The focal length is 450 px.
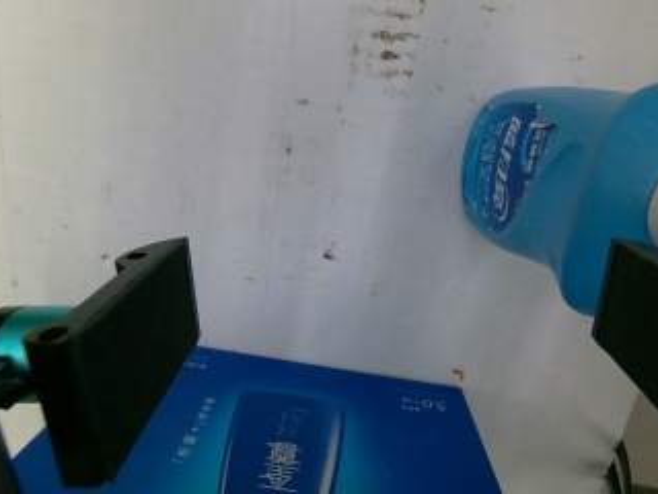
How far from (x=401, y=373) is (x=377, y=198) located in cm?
13.6

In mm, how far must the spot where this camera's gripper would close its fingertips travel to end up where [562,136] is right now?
102

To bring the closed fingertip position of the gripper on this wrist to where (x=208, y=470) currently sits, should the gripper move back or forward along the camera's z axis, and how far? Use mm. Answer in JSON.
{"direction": "forward", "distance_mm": 113}

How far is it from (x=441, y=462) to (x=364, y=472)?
0.050 meters

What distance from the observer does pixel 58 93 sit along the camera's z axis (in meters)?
0.291

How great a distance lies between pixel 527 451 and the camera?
354 millimetres

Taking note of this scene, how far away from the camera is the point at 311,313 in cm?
32.6

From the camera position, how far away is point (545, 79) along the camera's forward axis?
0.276 metres

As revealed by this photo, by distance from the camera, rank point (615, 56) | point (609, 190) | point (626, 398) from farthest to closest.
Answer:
1. point (626, 398)
2. point (615, 56)
3. point (609, 190)

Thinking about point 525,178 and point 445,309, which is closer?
point 525,178

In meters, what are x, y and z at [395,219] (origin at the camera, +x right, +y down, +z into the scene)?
(0.046, -0.019, 0.305)

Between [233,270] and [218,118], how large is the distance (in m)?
0.103

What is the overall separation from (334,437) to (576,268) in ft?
0.573

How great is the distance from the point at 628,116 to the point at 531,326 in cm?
22.5

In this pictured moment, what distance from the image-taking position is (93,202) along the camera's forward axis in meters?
0.310

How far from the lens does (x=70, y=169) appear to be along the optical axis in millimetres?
305

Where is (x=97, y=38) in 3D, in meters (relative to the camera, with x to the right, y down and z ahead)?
(-0.141, -0.128, 0.281)

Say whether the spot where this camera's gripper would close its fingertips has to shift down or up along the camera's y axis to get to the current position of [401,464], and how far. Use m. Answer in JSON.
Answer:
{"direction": "down", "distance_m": 0.116}

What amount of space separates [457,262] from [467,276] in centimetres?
1.4

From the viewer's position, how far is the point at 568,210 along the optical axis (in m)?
0.150

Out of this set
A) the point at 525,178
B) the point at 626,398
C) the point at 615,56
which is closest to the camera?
the point at 525,178

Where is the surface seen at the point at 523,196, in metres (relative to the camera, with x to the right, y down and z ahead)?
(0.085, -0.022, 0.191)

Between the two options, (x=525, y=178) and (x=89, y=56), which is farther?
(x=89, y=56)

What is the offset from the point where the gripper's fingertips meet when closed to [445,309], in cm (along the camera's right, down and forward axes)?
(6.9, 3.8, 20.9)

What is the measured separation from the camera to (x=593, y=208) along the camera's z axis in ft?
0.449

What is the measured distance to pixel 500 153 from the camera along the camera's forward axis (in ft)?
0.733

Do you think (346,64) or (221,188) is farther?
(221,188)
